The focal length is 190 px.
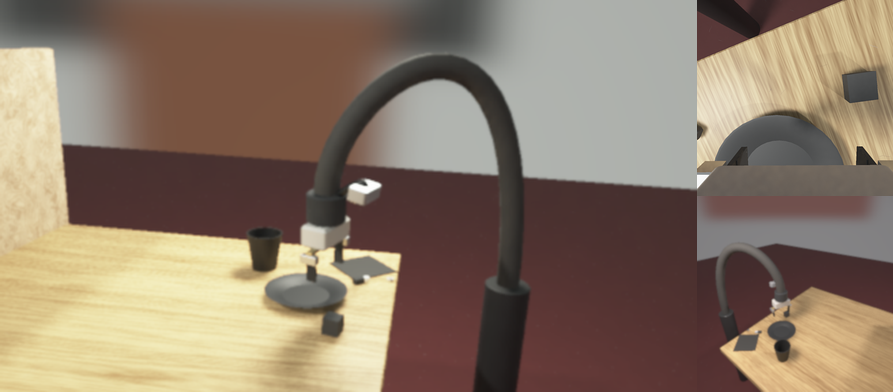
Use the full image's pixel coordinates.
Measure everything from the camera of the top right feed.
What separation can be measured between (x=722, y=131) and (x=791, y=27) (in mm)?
155

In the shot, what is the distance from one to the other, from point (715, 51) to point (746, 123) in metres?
0.830

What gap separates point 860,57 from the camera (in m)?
0.215

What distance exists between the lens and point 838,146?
0.233m

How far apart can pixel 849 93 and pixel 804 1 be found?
0.810 m

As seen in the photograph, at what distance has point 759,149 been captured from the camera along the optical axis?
0.237 metres

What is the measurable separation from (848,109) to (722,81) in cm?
15.7

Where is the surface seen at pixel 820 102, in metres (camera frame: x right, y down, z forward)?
(0.031, 0.006, 0.227)

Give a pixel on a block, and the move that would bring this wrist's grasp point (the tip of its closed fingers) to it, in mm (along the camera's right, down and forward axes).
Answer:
(860,86), offset (62, -61, 35)

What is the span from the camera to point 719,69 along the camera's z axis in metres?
0.230

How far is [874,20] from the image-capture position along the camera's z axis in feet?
0.684

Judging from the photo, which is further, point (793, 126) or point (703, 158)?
point (703, 158)

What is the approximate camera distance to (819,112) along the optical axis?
22.8cm

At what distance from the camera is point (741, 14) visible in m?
0.656

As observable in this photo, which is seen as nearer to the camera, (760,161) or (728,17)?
(760,161)

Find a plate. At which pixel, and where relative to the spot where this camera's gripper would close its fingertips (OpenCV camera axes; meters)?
(780, 143), offset (-0.024, 0.007, 0.078)

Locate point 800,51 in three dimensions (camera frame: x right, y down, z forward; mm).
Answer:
(7, -54, 220)

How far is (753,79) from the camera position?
0.229 metres
